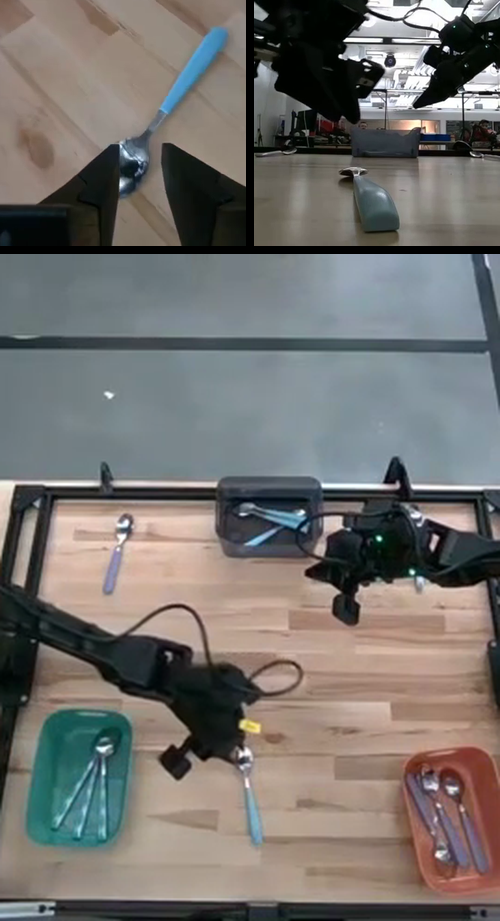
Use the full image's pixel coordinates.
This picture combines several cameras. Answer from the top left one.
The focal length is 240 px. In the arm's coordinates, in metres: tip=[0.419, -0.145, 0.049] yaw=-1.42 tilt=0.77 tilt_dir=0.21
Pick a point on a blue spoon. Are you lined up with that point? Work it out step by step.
Blue spoon: pixel (189, 75)
Going straight down, the gripper lands at: (142, 175)
Gap right in the image ≈ 0.037 m
Gap up in the image ≈ 0.070 m
Image right, in the arm's axes = (cos(yaw), sin(yaw)) = (cos(-1.42), sin(-1.42)) = (0.150, -0.989)
Image up, in the arm's axes = (-sin(yaw), cos(yaw)) = (0.989, 0.150)
Move = gap right · image right + gap up · image up = 0.037 · (0.150, -0.989) + 0.070 · (0.989, 0.150) = (0.075, -0.026) m
New position = tip + move = (0.419, -0.145) + (0.075, -0.026) = (0.494, -0.171) m
Distance to move = √(0.075² + (-0.026)²) = 0.079 m
Lined up (within 0.02 m)? 0.079 ≥ 0.02, so no
